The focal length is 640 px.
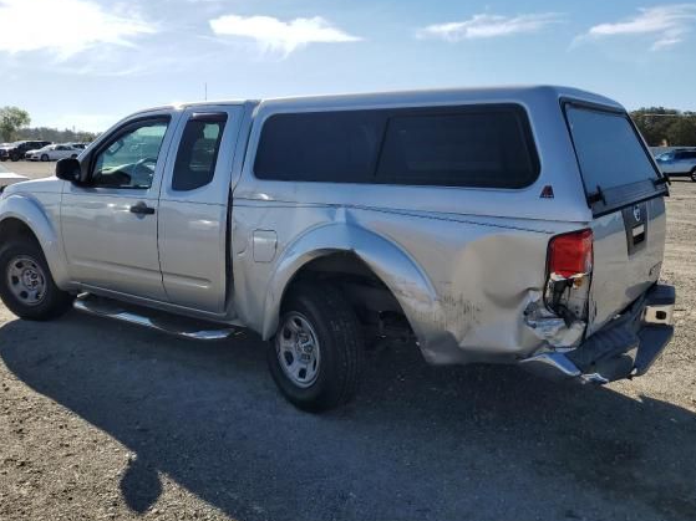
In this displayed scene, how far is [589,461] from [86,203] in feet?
13.9

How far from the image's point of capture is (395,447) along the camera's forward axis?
3.76 metres

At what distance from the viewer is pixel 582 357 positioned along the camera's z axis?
3.32m

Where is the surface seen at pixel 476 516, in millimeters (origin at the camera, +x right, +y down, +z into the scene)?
(617, 1236, 3099)

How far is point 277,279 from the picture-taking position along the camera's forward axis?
4074mm

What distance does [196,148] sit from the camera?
4723 mm

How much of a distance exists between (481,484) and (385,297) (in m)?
1.24

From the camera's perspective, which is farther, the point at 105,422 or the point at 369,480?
the point at 105,422

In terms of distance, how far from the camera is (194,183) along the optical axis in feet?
15.2

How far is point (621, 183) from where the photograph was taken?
3889 mm

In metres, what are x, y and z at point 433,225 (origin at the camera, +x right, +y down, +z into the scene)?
(0.46, -0.19, 3.47)

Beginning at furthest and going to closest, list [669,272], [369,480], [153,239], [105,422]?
[669,272] → [153,239] → [105,422] → [369,480]

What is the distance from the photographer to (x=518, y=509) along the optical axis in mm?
3167

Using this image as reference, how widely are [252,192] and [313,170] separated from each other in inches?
19.0

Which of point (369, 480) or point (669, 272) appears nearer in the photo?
point (369, 480)

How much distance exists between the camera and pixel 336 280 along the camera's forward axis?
165 inches

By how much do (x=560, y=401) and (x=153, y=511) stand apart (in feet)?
8.93

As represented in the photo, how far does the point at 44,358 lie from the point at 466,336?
11.4ft

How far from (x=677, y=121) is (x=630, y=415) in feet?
220

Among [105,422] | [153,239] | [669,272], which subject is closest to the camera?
[105,422]

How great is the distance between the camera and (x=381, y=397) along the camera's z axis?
443 centimetres

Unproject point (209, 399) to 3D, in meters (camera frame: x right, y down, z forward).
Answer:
(-0.95, 0.96, 4.38)

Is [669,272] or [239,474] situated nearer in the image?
[239,474]
